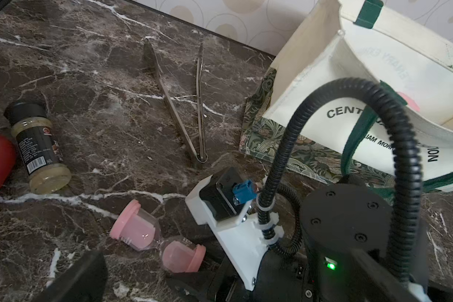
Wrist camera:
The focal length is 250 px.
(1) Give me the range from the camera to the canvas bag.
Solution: Approximately 26.3 centimetres
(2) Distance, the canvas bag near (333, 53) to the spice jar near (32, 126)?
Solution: Approximately 34.7 centimetres
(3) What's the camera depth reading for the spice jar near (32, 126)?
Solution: Approximately 28.7 centimetres
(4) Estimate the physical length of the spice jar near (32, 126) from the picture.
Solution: Approximately 11.1 centimetres
